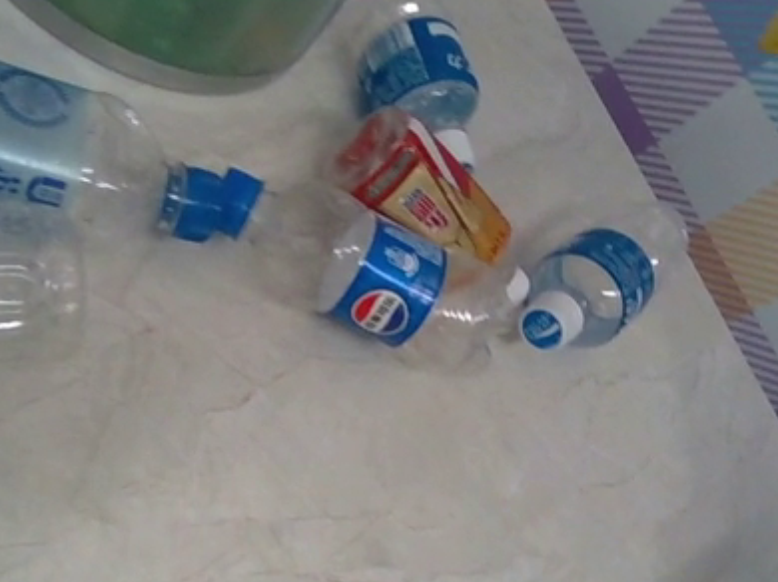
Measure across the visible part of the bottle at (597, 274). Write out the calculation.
Physical size ≈ 6.0 cm
Edge pixels: (572, 238), (630, 321)
Size in pixels = √((630 - 572)² + (321 - 238)²) = 101 px
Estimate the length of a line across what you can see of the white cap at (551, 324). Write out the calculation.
Physical size ≈ 3.2 cm
Edge pixels: (551, 291), (551, 347)
Size in pixels = 347 - 291 = 56 px
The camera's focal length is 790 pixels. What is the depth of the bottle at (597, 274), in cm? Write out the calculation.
Depth = focal length × physical size / size in pixels = 790 × 6.0 / 101 = 46.9 cm
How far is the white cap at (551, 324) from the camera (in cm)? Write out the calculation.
Depth = focal length × physical size / size in pixels = 790 × 3.2 / 56 = 45.1 cm
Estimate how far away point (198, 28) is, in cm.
37.8
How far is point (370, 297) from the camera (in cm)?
36.9
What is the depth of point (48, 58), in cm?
37.7
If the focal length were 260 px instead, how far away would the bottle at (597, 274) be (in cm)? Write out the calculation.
Depth = focal length × physical size / size in pixels = 260 × 6.0 / 101 = 15.4 cm
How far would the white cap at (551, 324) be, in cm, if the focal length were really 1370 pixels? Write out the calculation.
Depth = focal length × physical size / size in pixels = 1370 × 3.2 / 56 = 78.3 cm
